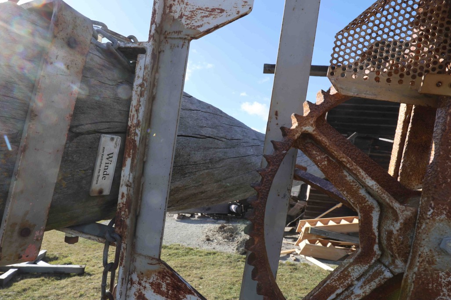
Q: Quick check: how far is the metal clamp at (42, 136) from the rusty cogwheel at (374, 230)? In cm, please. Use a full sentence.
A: distance from the metal clamp at (42, 136) to the rusty cogwheel at (374, 230) is roughly 64.1 cm
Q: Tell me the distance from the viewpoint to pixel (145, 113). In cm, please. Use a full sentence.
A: The depth of pixel (145, 113) is 73.2 cm.
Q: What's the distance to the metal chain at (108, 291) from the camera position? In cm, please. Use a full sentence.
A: Measured from the camera, the metal chain at (108, 291) is 72.8 cm away.
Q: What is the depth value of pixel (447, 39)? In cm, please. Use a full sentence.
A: The z-distance from the camera to pixel (447, 39) is 65.2 cm.
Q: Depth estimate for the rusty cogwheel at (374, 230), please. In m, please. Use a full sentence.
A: The rusty cogwheel at (374, 230) is at a depth of 0.697 m.
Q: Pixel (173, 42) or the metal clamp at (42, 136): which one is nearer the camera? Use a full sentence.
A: Measured from the camera, the closer of pixel (173, 42) and the metal clamp at (42, 136) is the metal clamp at (42, 136).
